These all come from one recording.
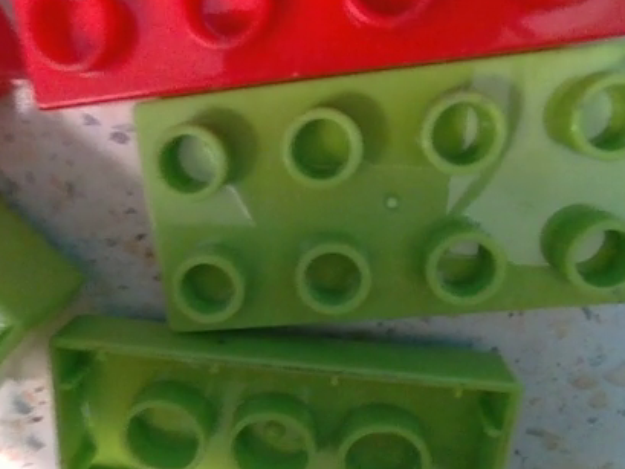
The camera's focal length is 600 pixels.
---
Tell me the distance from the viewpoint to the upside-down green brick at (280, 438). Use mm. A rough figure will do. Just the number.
89
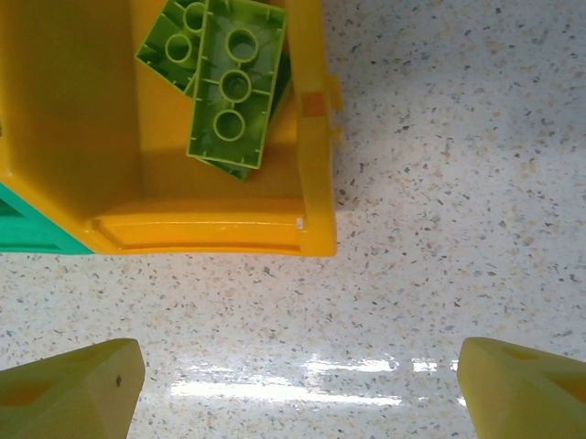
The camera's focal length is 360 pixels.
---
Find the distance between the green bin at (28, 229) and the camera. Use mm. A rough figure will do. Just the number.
172
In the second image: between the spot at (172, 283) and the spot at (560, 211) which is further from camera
spot at (172, 283)
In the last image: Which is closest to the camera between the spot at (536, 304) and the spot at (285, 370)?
spot at (536, 304)
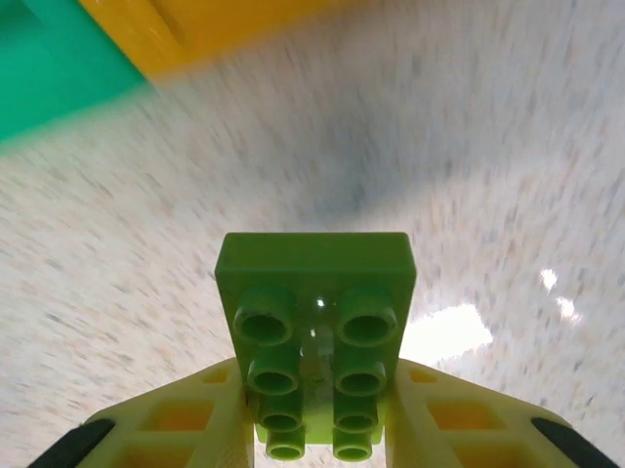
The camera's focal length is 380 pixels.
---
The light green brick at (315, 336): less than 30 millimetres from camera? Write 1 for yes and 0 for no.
0
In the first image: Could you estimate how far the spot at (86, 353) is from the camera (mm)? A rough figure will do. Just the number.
85
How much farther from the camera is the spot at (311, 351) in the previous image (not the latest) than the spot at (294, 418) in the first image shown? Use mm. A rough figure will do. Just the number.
115
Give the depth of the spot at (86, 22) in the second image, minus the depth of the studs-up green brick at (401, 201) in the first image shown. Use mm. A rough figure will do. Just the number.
81
